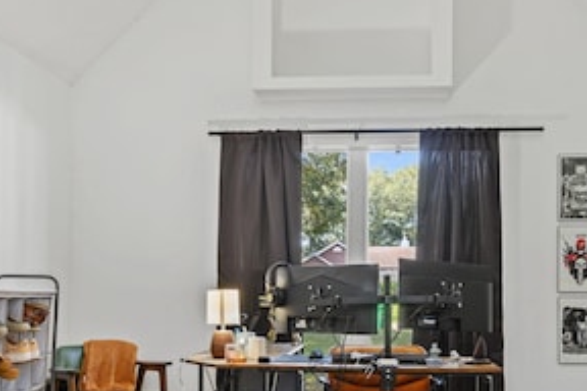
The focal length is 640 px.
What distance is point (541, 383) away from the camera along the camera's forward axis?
425 centimetres

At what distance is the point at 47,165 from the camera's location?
15.1 ft

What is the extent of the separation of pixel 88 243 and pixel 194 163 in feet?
3.20

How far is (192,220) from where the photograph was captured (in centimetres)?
475

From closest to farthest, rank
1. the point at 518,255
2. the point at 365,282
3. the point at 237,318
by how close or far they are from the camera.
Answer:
the point at 365,282
the point at 237,318
the point at 518,255

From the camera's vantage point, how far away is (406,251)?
462 cm

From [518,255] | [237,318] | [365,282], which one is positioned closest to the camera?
[365,282]

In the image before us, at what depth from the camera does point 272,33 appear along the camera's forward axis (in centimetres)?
459

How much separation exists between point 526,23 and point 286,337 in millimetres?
2843

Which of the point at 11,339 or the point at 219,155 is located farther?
the point at 219,155

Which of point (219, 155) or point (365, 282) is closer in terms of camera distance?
point (365, 282)

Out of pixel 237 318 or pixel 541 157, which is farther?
pixel 541 157

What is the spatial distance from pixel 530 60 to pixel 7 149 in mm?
3538

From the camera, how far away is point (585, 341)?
13.9 ft

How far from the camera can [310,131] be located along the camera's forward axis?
15.5ft

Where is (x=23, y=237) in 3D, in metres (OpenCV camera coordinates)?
(-1.73, 0.29, 4.27)

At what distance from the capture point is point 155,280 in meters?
4.72

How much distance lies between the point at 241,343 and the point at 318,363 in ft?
1.74

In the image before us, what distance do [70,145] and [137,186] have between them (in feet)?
1.91

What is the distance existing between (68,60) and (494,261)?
3.29 meters

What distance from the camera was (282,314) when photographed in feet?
10.3

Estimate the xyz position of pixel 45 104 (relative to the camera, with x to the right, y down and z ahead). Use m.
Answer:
(-1.68, -0.60, 4.64)

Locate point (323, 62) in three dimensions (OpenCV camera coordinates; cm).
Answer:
(23, -95, 477)
